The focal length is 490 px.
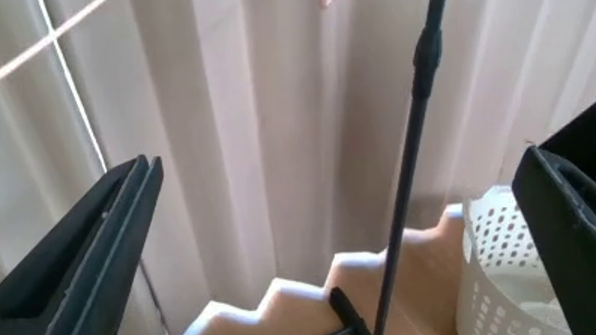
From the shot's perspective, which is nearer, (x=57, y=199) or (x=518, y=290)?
(x=57, y=199)

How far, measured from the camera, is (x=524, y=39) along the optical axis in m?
1.10

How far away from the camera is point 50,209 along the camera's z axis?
0.84 meters

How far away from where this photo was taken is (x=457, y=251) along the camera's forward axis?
141.2 cm

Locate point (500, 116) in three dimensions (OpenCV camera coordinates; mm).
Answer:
(512, -130, 1248)

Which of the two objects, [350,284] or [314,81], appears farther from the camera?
[350,284]

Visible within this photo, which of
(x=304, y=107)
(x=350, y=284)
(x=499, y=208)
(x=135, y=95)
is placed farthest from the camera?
(x=350, y=284)

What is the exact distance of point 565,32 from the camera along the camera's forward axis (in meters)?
1.16

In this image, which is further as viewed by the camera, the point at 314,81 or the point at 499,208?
the point at 499,208

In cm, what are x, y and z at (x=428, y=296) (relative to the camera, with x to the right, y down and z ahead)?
(34.6, 34.4, 129.4)

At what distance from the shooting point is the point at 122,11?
2.312 feet

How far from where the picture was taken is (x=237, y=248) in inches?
41.78

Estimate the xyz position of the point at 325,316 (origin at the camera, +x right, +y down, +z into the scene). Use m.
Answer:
(0.068, 0.383, 1.252)

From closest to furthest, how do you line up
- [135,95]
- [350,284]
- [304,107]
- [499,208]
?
[135,95] < [304,107] < [499,208] < [350,284]

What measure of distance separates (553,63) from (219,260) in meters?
0.94

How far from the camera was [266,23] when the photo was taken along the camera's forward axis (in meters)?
0.82

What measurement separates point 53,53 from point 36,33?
1.24 inches

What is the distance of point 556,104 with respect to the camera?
4.414 ft

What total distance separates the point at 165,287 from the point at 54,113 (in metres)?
0.47

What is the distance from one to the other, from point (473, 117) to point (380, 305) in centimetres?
51.7

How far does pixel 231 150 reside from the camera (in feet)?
2.96

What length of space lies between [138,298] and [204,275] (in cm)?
19.1

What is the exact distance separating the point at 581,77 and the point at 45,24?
4.217 feet
